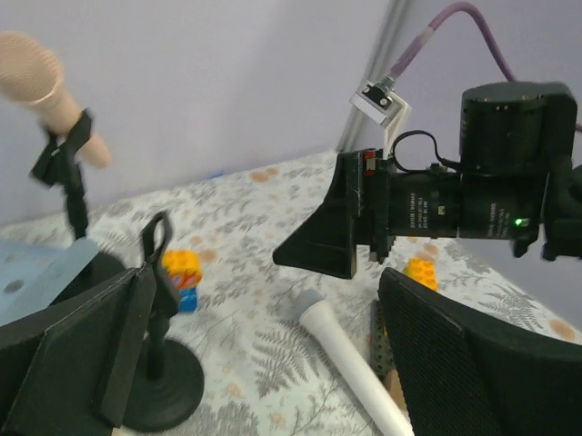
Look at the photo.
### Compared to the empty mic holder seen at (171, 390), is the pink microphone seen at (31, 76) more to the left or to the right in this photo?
left

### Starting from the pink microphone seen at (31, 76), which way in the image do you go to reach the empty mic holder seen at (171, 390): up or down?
down

